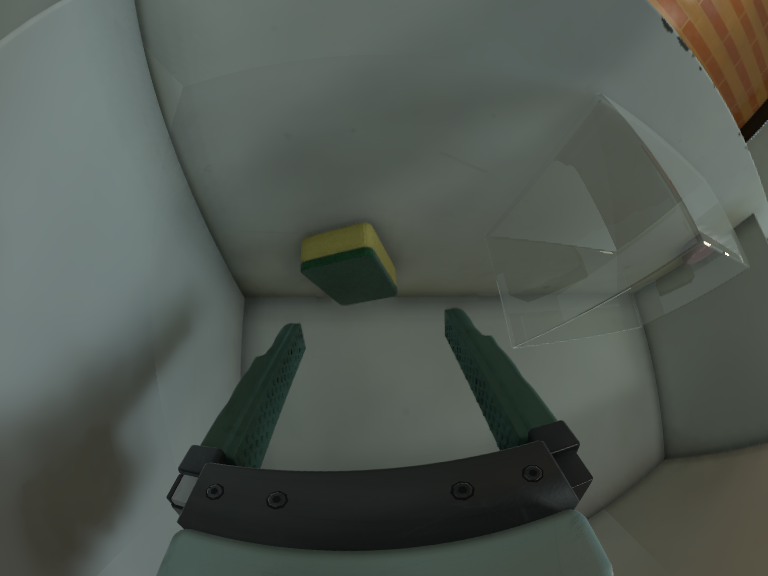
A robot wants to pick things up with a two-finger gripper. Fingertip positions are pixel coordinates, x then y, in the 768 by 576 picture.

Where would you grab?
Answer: [[298, 259], [394, 239]]

